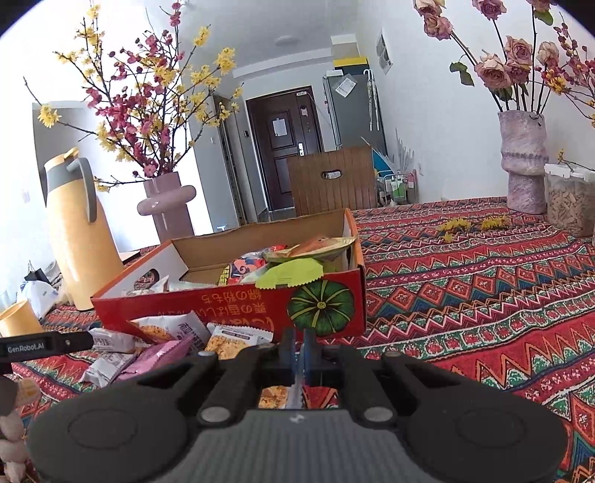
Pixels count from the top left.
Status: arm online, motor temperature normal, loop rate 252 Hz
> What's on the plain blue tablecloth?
The tablecloth is red and patterned, not plain blue.
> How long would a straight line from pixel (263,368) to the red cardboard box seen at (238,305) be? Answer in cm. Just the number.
15.8
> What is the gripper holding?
Nothing.
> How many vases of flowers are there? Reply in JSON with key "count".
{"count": 2}
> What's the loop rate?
The loop rate is 252 Hz.
